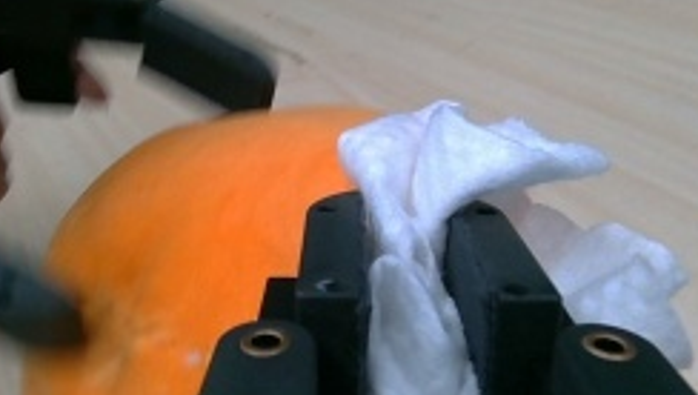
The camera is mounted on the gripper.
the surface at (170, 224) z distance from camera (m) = 0.108
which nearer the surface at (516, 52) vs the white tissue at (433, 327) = white tissue at (433, 327)
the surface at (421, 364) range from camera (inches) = 3.2
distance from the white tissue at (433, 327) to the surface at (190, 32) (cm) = 10.9
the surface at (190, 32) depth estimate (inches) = 6.3
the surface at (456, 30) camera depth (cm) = 36.3
